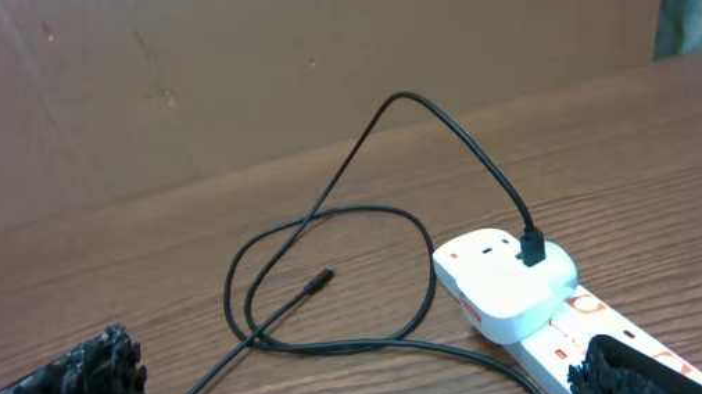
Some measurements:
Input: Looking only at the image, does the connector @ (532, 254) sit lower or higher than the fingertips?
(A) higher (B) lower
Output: A
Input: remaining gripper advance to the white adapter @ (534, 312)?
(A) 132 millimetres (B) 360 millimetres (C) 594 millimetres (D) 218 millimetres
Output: A
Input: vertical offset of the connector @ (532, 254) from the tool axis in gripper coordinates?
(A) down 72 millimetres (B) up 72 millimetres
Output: A
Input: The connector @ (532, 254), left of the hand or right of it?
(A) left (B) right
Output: B
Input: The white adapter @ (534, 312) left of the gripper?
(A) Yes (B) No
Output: B
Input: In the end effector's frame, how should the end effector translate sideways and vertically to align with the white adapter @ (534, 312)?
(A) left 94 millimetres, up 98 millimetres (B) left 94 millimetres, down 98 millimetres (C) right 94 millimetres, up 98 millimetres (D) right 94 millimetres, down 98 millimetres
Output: D
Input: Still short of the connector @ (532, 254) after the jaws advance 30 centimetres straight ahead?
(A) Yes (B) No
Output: B
